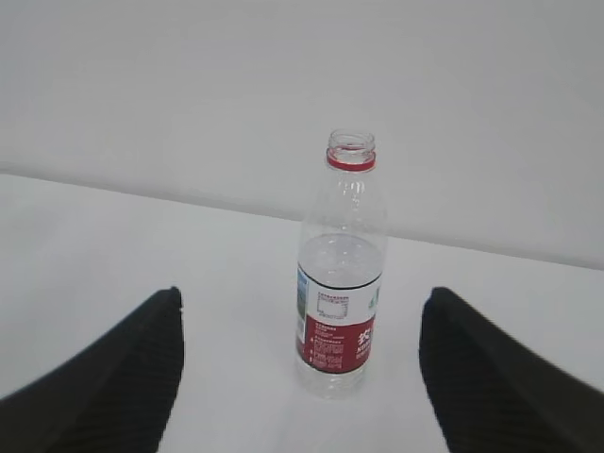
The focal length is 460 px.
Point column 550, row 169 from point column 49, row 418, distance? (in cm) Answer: roughly 54cm
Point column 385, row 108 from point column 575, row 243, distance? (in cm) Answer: roughly 28cm
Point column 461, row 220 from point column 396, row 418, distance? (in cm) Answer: roughly 28cm
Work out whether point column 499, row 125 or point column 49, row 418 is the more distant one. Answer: point column 499, row 125
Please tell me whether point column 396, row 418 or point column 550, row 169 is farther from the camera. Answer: point column 550, row 169
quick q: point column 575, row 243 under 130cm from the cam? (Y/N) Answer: Y
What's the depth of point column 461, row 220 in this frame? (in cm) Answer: roughly 57cm
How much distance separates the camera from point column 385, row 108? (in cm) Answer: roughly 51cm
